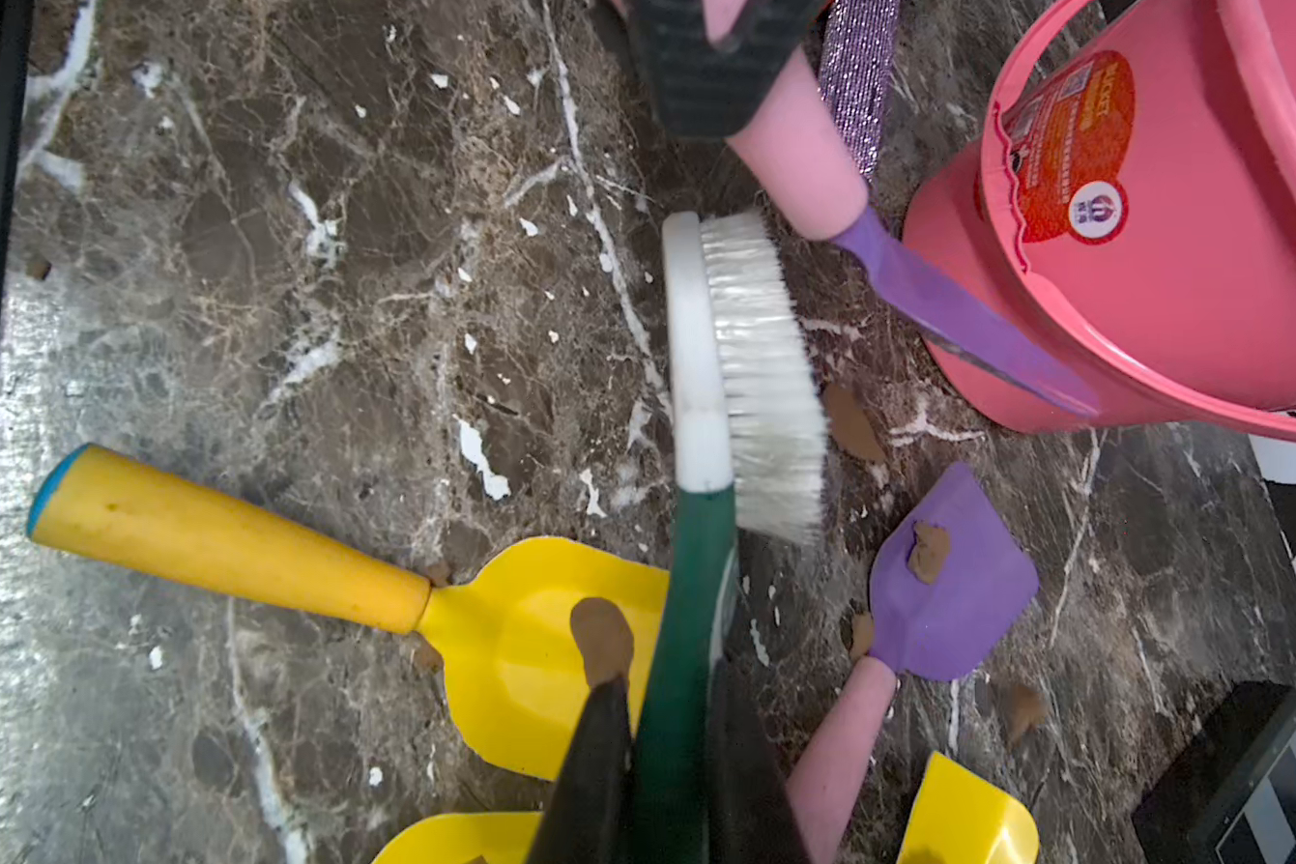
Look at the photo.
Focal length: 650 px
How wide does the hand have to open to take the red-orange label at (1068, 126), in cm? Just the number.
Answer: 5.1
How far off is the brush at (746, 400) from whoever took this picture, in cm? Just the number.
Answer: 12.2
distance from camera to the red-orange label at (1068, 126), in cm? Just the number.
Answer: 27.6
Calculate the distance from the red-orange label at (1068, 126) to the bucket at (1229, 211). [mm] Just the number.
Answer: 73
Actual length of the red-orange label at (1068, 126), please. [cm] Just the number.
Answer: 7.4
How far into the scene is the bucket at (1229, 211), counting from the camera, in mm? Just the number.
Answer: 221
